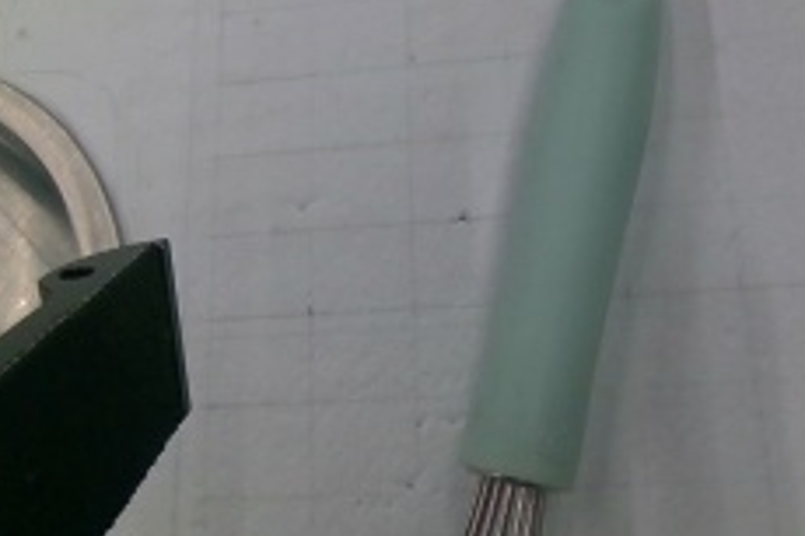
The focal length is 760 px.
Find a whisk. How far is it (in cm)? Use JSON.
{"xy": [596, 85], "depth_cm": 15.4}
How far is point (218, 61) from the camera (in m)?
0.19
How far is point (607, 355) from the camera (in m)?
0.16
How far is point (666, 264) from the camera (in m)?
0.17
